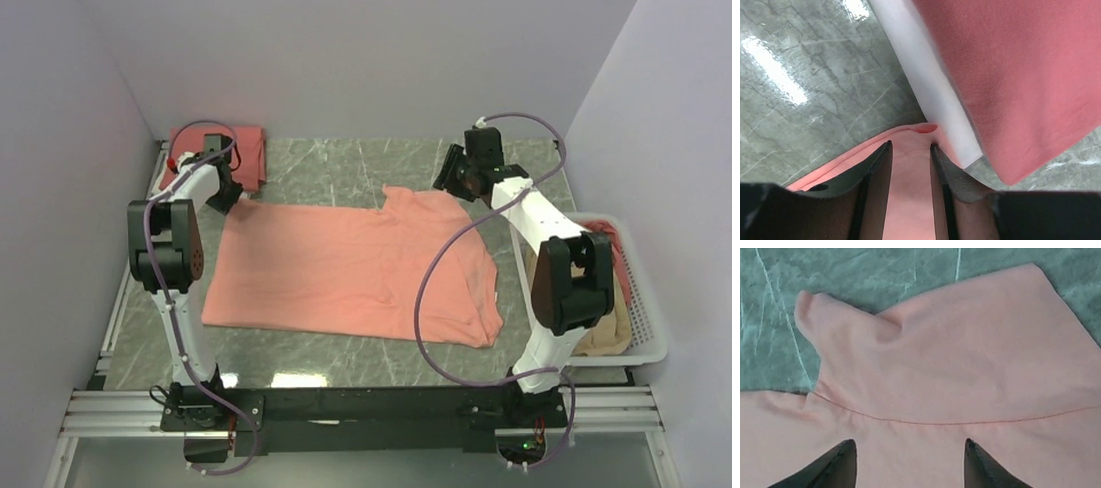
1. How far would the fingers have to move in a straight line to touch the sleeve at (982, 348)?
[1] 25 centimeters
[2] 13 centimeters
[2]
